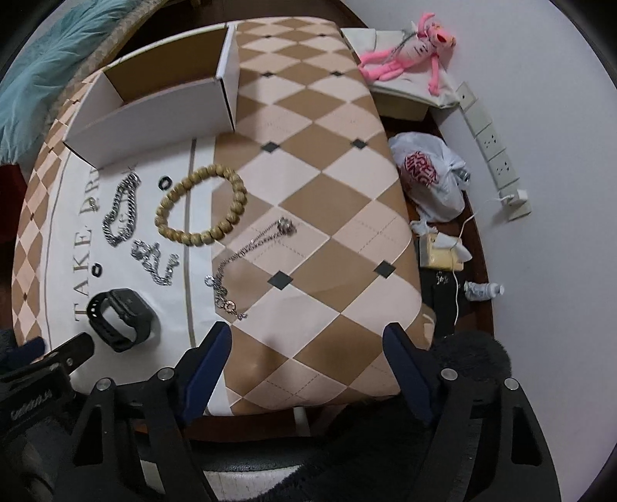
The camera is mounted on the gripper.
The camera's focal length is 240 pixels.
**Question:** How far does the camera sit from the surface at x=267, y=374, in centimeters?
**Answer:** 16.5 cm

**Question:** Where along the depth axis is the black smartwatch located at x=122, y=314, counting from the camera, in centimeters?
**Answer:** 13.2 cm

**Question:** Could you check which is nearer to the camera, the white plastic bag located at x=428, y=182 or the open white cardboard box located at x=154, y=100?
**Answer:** the open white cardboard box

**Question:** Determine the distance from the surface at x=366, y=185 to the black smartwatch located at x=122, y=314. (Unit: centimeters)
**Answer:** 22.4 cm

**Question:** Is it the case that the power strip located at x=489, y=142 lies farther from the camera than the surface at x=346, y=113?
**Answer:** yes

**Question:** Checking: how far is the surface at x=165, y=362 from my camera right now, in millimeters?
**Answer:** 159 mm

